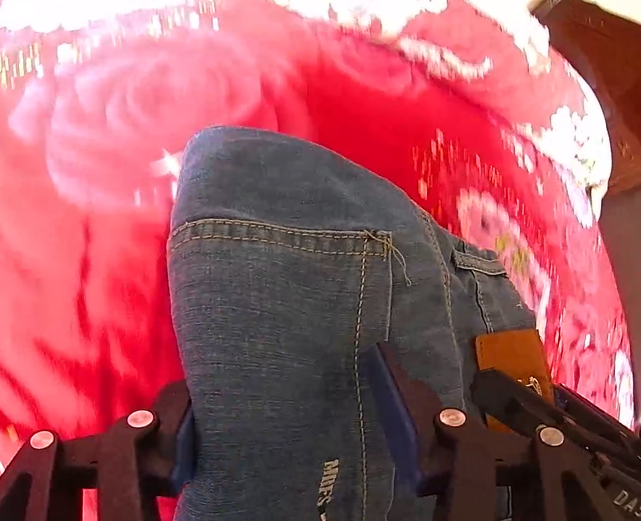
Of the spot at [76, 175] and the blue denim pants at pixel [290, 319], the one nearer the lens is the blue denim pants at pixel [290, 319].
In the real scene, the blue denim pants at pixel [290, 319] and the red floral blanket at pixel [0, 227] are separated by 7.4 in, point to point.
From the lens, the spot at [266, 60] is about 12.7 in away.
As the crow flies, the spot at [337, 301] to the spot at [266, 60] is 11.7 in.
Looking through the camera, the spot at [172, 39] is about 10.7 in away.
